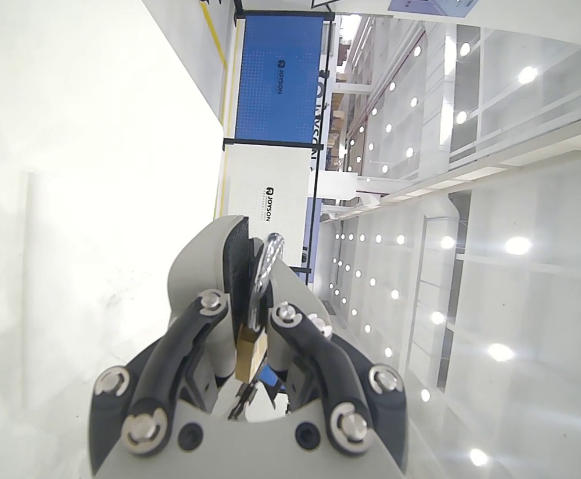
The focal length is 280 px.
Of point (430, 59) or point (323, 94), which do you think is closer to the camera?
point (323, 94)

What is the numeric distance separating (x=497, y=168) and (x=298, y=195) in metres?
3.156

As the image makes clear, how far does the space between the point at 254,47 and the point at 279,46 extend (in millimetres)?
292

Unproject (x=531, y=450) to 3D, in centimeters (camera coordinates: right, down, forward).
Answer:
(296.5, 257.5, 335.7)

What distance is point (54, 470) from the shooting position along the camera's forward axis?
231 mm

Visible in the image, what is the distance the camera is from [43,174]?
0.189 metres

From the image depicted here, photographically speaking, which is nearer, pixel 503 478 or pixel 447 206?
pixel 503 478

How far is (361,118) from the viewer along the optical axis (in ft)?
22.846

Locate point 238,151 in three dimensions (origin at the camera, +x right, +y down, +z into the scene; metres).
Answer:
(-0.594, -1.012, 3.152)

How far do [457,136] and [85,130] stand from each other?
230.97 inches

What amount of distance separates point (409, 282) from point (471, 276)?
1445 millimetres

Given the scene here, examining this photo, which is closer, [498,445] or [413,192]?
[498,445]

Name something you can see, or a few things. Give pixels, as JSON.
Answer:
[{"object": "silver shackle", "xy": [268, 260]}]

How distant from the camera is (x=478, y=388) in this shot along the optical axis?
424.7 cm

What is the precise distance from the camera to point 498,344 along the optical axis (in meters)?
4.045

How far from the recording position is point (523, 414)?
3544 millimetres

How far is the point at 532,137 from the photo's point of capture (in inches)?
148.43

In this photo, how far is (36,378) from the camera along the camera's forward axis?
0.203 metres
